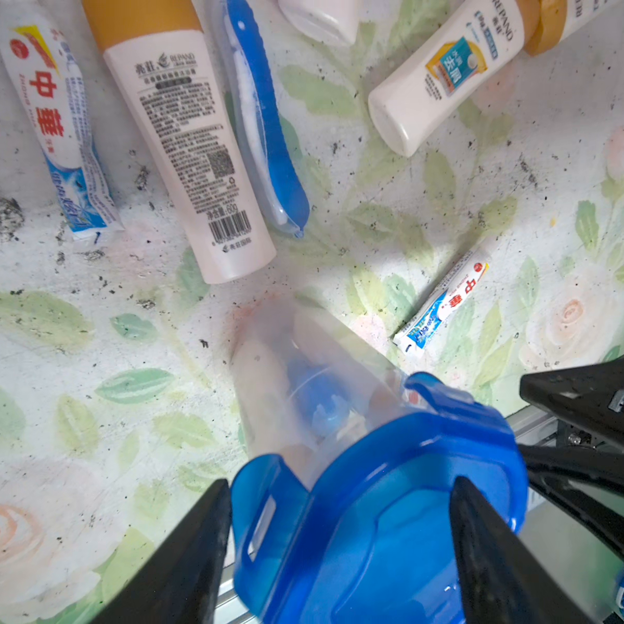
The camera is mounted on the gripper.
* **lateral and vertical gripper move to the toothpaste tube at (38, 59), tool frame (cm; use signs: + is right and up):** (-12.2, 10.6)
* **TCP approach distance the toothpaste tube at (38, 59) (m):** 0.103
